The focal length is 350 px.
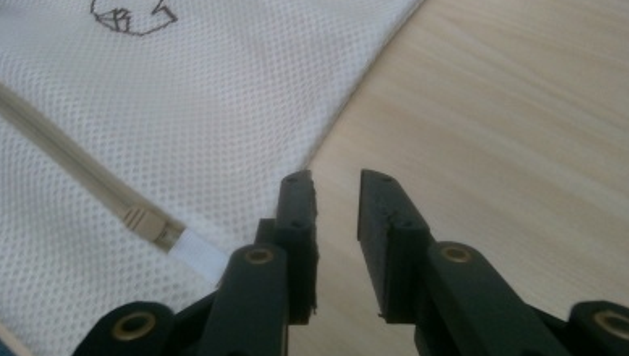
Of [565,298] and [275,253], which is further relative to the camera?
[565,298]

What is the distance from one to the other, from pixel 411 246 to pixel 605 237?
12.6 centimetres

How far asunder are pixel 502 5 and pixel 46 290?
26.6 centimetres

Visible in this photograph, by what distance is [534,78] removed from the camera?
0.573ft

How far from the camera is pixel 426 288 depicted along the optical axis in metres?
0.07

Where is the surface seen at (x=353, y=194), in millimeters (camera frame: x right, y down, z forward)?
(18, 8, 164)

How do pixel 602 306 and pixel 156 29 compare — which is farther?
pixel 156 29

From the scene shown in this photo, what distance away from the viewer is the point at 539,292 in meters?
0.14

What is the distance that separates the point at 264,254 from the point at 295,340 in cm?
9.4

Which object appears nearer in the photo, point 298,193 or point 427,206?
point 298,193

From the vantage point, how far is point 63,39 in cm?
21.1

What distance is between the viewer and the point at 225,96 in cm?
18.6

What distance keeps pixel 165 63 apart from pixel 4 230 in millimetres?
117

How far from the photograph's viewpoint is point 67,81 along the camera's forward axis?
0.629ft

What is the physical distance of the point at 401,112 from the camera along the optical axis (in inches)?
6.92

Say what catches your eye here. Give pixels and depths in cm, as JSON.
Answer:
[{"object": "wooden table", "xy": [526, 104], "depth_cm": 17.1}]

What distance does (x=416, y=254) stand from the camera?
0.07m

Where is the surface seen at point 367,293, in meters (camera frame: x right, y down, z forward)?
(0.023, 0.049, 0.149)
